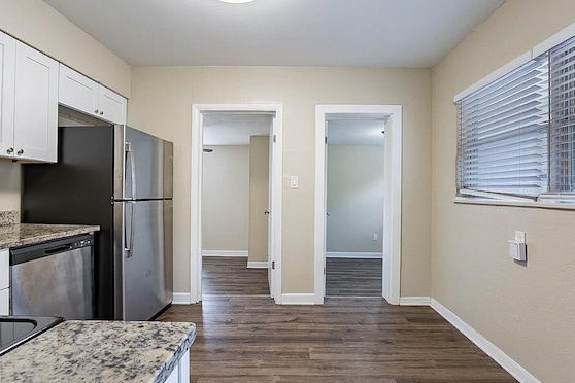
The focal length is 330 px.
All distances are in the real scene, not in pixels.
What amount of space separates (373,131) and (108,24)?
3791 mm

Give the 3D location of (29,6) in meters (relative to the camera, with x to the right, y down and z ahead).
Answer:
(-1.64, -1.18, 2.14)

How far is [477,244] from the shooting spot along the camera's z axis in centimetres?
245

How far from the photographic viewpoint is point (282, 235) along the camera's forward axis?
333 centimetres

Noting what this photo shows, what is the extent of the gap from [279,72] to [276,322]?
7.74 feet

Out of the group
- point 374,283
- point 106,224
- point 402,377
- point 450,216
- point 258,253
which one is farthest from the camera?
point 258,253

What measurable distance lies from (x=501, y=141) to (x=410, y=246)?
1411 millimetres

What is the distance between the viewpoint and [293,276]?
11.0ft

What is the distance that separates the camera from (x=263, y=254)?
521cm

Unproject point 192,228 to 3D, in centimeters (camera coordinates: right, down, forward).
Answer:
(-95, 36, 335)

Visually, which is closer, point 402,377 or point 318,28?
point 402,377

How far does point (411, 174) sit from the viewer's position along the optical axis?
130 inches

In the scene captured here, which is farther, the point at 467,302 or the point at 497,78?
the point at 467,302

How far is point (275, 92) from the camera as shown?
3.31 metres

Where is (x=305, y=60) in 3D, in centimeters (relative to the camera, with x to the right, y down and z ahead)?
(17, -125, 311)

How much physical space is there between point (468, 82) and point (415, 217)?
1343mm

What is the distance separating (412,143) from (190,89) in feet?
7.58

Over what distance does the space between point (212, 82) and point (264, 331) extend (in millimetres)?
2373

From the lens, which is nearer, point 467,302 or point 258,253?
point 467,302

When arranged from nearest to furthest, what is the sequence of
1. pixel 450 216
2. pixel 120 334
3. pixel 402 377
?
1. pixel 120 334
2. pixel 402 377
3. pixel 450 216

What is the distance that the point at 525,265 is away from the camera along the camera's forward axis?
194 centimetres

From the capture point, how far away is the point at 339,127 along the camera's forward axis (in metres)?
4.94

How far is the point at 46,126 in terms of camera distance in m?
2.31
